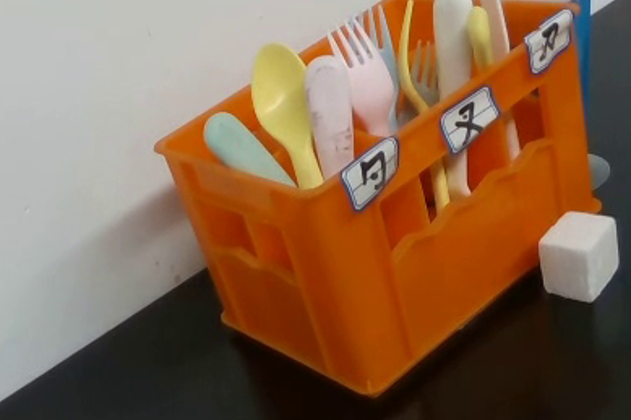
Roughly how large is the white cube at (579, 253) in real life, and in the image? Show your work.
True span: about 4.8 cm
Edge pixels: (579, 213), (579, 300)
Apparent span = 300 - 213 = 87 px
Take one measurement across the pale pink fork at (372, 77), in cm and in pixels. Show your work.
True span: about 2.2 cm
Edge pixels: (350, 85), (388, 72)
Apparent span = sqrt((388 - 350)^2 + (85 - 72)^2) = 40 px
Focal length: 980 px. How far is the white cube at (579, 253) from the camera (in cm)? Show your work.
Depth = focal length * true span / apparent span = 980 * 4.8 / 87 = 54.1 cm
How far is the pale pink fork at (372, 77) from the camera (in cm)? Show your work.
Depth = focal length * true span / apparent span = 980 * 2.2 / 40 = 53.9 cm
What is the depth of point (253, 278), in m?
0.552
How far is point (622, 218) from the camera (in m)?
0.581
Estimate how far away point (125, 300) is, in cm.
67.3
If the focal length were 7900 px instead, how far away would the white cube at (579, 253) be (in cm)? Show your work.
Depth = focal length * true span / apparent span = 7900 * 4.8 / 87 = 435.9 cm
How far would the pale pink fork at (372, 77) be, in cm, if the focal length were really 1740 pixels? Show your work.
Depth = focal length * true span / apparent span = 1740 * 2.2 / 40 = 95.7 cm
